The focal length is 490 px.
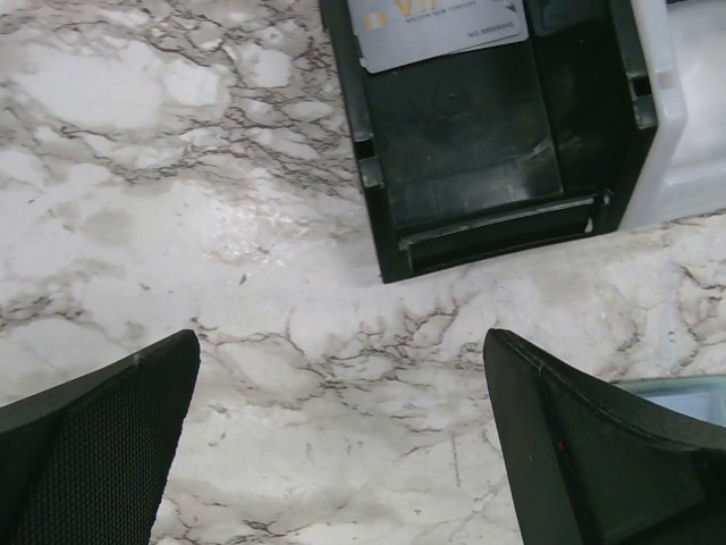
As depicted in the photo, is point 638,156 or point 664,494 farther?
point 638,156

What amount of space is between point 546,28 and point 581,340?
0.554 ft

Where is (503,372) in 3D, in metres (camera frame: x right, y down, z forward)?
(0.038, 0.027, 0.131)

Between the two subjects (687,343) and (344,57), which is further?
(687,343)

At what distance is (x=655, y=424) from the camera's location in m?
0.076

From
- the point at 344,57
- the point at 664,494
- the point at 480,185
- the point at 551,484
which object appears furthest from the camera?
the point at 480,185

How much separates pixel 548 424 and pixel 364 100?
0.140 m

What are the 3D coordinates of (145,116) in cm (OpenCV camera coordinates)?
(-12.1, -8.7, 27.3)

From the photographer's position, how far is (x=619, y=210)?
231 mm

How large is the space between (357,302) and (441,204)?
71 mm

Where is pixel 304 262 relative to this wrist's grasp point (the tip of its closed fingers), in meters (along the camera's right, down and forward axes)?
(-0.026, -0.026, 0.125)

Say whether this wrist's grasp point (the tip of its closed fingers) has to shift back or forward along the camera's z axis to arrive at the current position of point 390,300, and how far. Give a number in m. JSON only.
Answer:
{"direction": "forward", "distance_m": 0.125}

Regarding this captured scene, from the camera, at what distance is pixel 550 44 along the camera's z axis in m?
0.256

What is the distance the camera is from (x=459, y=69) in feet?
0.880

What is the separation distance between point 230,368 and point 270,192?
10.1 centimetres

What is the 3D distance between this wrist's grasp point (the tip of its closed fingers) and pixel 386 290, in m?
0.127

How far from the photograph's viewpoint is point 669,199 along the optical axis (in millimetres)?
232

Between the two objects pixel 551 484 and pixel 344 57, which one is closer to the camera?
pixel 551 484

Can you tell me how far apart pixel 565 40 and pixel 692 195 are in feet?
0.317

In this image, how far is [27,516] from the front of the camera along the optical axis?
0.072 meters

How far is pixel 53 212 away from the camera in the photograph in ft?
0.902

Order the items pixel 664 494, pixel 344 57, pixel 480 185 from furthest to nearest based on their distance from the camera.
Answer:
1. pixel 480 185
2. pixel 344 57
3. pixel 664 494

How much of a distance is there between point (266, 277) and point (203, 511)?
13.9 cm

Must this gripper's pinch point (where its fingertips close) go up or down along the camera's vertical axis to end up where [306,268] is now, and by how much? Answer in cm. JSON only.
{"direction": "up", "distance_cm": 2.3}

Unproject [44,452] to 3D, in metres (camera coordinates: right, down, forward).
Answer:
(-0.050, 0.028, 0.076)

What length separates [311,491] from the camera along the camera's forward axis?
0.910 ft

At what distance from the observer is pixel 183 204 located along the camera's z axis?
274mm
